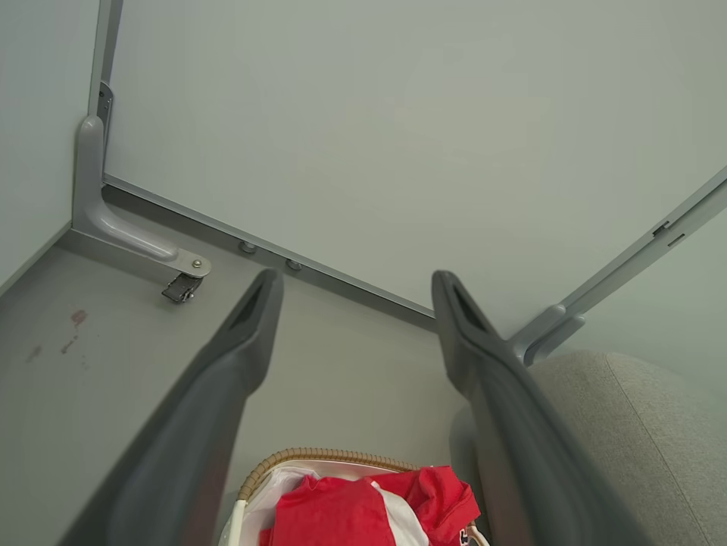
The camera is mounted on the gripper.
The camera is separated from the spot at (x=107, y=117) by 0.53 meters.
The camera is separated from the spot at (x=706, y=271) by 0.78 meters.
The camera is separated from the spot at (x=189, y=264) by 0.59 meters.
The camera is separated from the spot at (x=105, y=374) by 0.49 meters.
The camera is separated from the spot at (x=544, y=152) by 0.60 meters.
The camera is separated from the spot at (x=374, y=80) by 0.52 meters.
